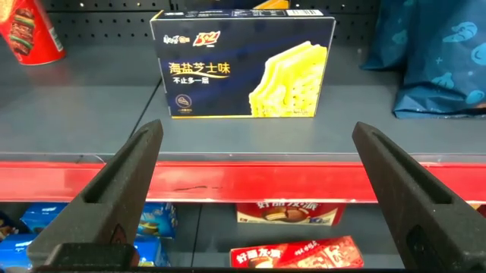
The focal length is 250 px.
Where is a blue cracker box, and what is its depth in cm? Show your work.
Location: (243, 64)
Endpoints: (158, 64), (325, 62)
Span in pixels = √((325 - 158)² + (64 - 62)²) = 167 px
True span ≈ 20.5 cm
Depth = focal length · true span / span in pixels = 250 · 20.5 / 167 = 30.7 cm
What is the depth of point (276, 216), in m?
0.738
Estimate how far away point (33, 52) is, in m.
0.470
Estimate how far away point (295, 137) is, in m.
0.310
